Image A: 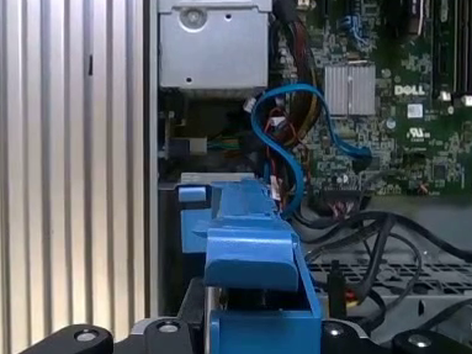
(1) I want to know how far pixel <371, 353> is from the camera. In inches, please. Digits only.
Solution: 4.4
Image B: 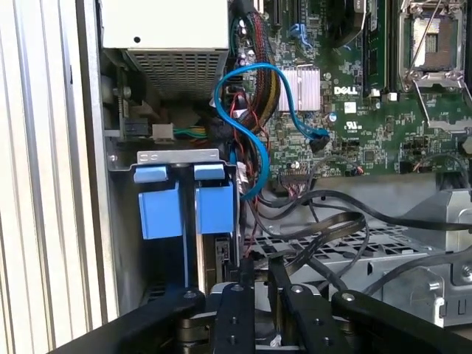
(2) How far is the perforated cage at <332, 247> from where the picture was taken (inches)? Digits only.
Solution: 10.6
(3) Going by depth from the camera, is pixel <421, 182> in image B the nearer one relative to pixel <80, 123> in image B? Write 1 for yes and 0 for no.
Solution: 0
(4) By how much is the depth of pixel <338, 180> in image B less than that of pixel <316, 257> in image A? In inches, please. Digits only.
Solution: 4.5
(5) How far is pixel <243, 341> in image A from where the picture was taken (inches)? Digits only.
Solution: 4.3
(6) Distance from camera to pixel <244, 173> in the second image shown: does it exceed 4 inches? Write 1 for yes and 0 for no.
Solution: 1
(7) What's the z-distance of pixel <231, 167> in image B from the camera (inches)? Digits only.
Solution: 6.5
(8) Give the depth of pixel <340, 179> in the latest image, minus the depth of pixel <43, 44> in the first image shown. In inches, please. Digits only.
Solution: -3.7
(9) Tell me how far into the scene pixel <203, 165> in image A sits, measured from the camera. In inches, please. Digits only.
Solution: 14.2
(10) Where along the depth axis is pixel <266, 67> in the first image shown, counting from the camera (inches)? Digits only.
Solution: 11.0
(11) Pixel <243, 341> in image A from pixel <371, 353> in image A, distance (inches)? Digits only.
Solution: 1.1
